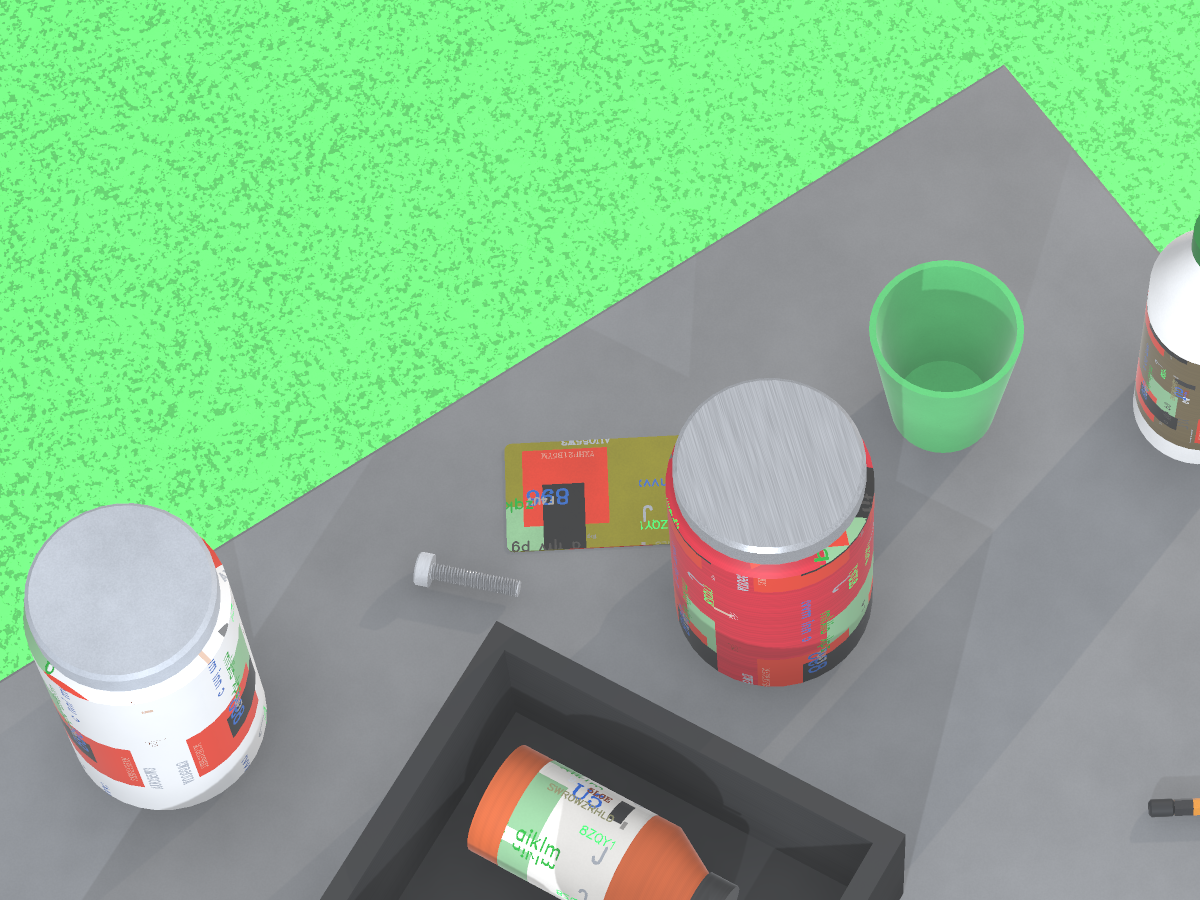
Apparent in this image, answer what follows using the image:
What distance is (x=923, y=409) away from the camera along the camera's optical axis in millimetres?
1904

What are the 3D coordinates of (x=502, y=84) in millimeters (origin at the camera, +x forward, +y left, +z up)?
(3048, 69, 259)

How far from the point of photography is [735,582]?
1809 mm

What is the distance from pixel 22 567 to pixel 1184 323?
1249mm

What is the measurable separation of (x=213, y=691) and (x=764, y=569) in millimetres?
238

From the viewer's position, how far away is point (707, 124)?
3.026 meters

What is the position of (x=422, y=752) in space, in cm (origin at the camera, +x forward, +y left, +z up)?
(182.9, 7.5, -12.9)

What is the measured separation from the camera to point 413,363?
295.8cm

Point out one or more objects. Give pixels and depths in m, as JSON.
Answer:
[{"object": "bolt", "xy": [460, 576], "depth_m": 1.933}]

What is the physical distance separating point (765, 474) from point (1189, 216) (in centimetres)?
123.8

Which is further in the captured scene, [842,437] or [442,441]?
[442,441]

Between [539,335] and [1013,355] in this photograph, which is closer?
[1013,355]

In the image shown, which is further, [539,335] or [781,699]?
[539,335]

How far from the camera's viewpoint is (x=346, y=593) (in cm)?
194.4

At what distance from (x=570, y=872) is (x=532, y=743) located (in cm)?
9.0

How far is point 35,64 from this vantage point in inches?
121.03

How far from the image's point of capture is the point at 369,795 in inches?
74.88

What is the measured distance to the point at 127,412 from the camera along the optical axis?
295.3cm
